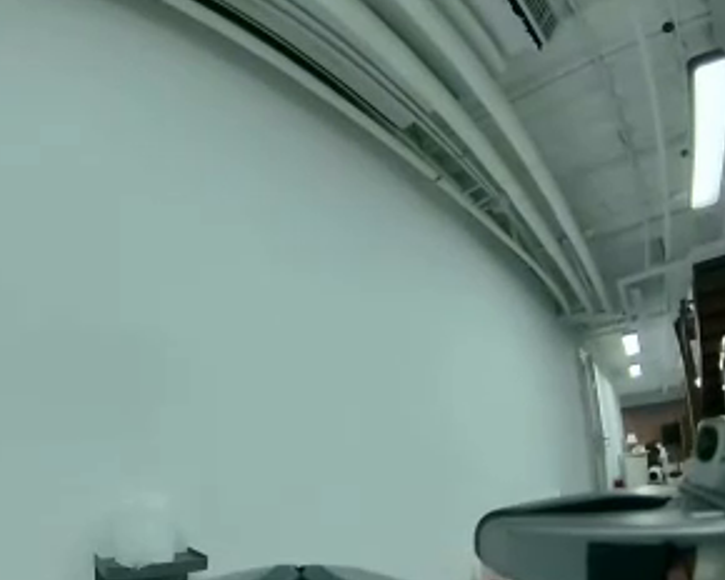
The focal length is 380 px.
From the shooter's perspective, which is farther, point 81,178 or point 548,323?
point 548,323

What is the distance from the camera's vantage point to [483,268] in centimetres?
195.6

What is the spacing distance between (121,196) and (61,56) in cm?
40.3

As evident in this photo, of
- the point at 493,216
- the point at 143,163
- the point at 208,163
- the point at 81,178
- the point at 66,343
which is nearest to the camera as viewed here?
the point at 66,343

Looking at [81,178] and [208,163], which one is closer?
[81,178]

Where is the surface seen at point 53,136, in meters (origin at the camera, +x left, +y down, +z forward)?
(0.581, -0.338, 0.587)

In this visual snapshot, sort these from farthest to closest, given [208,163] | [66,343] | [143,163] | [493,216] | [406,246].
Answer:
[493,216] > [406,246] > [208,163] > [143,163] > [66,343]

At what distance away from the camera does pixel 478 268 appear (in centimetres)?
190.2

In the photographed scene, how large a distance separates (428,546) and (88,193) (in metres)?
1.321

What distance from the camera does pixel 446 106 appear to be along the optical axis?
149.2cm

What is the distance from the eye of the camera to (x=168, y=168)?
0.774 metres

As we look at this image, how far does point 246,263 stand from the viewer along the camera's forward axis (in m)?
0.847

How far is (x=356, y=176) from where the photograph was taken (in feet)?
4.382

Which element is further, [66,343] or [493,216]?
[493,216]

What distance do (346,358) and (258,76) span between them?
0.928m

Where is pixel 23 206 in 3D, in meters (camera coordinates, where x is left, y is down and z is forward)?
(0.576, -0.179, 0.507)

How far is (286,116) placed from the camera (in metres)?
1.165

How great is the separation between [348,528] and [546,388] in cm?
188.9

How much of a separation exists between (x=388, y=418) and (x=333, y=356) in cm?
26.6

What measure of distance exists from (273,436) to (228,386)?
0.499 feet

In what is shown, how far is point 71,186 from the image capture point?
58.8 centimetres

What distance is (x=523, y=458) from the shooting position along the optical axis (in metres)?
1.758

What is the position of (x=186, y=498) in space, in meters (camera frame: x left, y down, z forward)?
(0.312, 0.374, 0.559)
